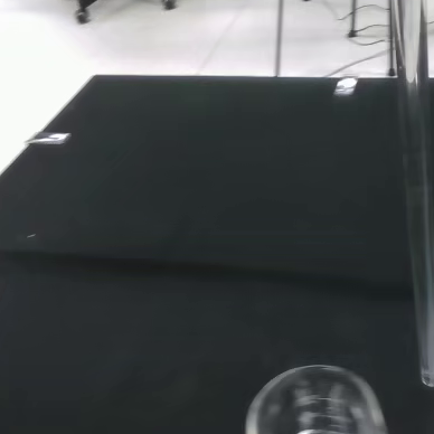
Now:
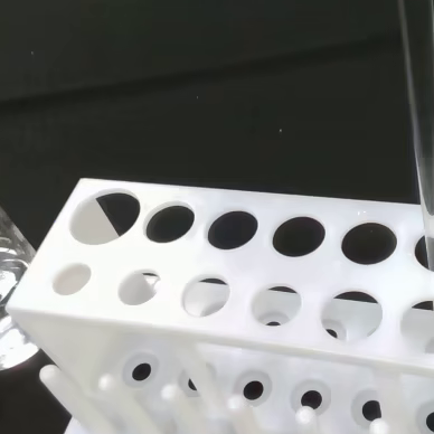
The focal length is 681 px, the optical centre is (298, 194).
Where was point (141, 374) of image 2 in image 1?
out of view
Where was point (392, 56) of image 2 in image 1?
out of view
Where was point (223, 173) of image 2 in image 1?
out of view
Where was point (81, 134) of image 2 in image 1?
[392, 329]
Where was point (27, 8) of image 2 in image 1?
[337, 181]
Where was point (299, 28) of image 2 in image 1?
out of view
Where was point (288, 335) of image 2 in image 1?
out of view
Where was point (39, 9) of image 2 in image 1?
[349, 185]
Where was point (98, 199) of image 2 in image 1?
out of view
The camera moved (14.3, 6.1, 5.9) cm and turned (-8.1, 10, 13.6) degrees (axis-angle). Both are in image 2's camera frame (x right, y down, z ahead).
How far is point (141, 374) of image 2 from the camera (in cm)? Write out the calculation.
Match in image 1: out of view, so can't triangulate
Depth by eye ≈ 34.0 cm
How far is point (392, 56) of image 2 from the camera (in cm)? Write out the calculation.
Match in image 1: out of view, so can't triangulate
Depth by eye ≈ 47.8 cm
